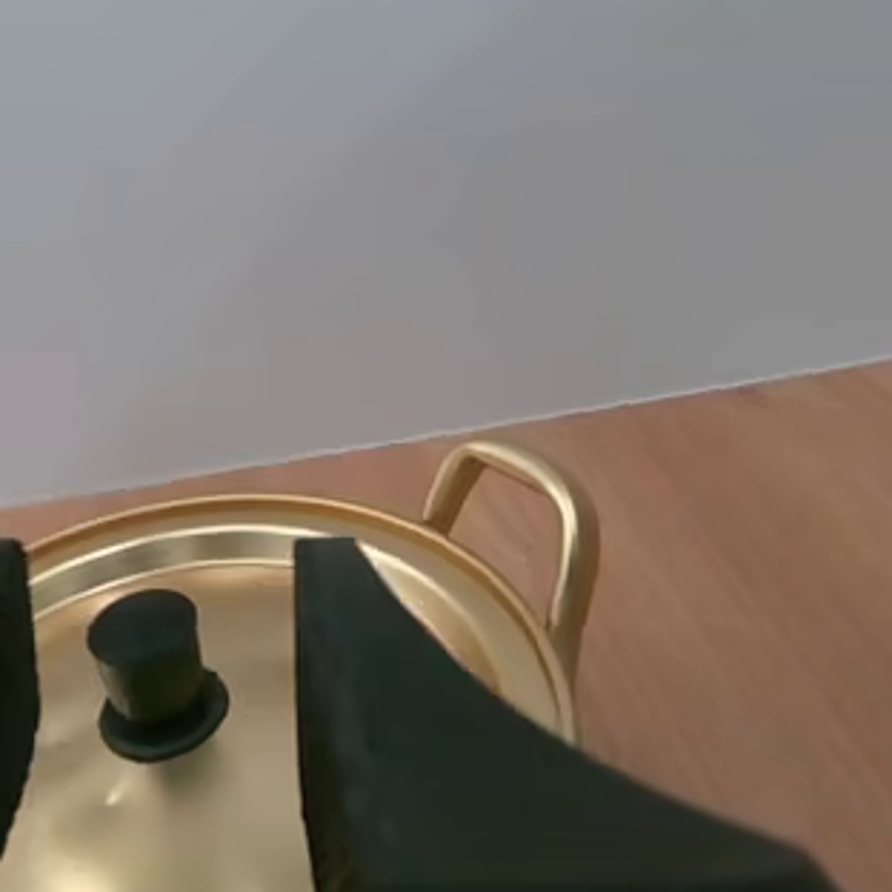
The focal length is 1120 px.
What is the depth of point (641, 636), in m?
0.332
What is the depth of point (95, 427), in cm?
44.4
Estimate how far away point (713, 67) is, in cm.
39.8
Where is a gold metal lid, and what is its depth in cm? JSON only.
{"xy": [195, 833], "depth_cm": 19.9}
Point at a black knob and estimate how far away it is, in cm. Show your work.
Pixel: (164, 704)
Edges: (123, 599), (178, 753)
Size in pixels = sqrt((178 - 123)**2 + (753 - 599)**2) = 164 px
Actual size ~ 3.1 cm
Distance from the camera = focal length * actual size / size in pixels = 1120 * 3.1 / 164 = 21.2 cm
